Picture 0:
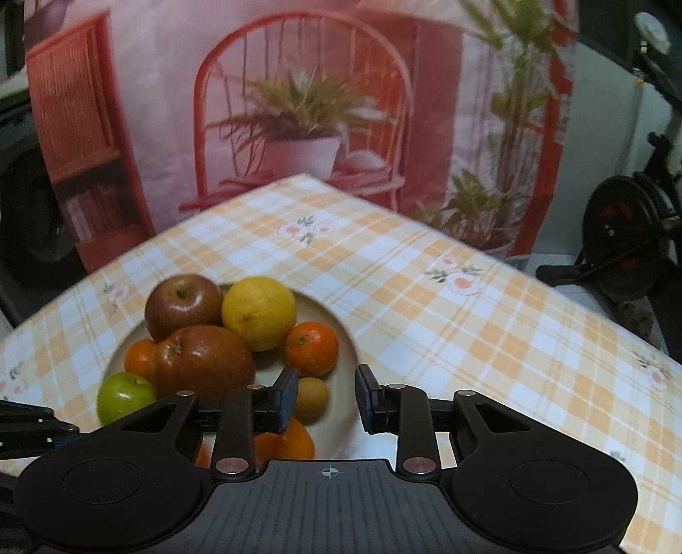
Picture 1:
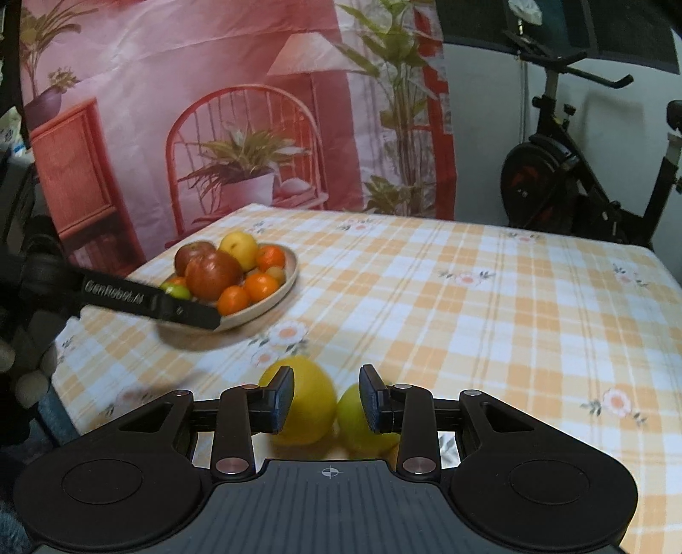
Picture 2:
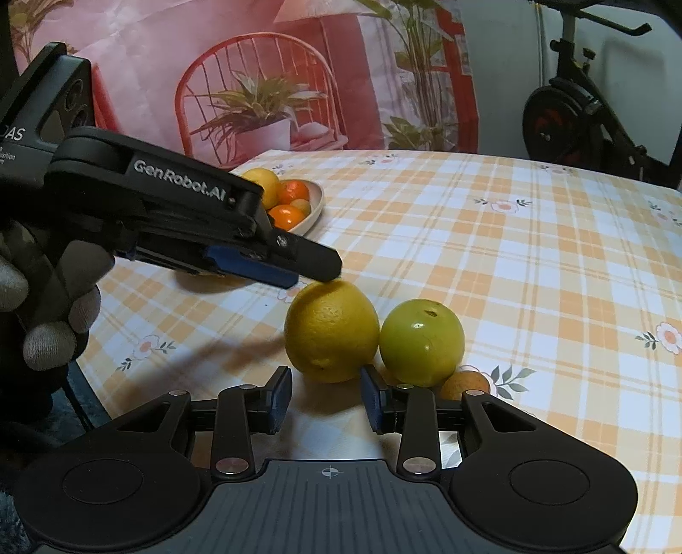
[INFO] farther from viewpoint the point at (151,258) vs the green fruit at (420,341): the point at (151,258)
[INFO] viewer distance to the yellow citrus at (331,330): 0.143 meters
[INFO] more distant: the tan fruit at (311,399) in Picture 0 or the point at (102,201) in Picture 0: the point at (102,201) in Picture 0
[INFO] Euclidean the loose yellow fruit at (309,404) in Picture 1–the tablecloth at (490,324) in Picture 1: 0.196 meters
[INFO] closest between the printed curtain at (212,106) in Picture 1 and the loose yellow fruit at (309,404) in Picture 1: the loose yellow fruit
